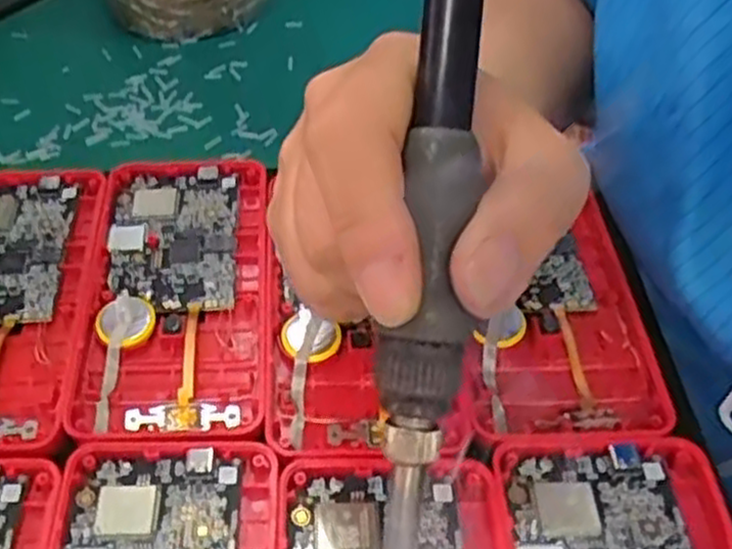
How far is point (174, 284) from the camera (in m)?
0.28
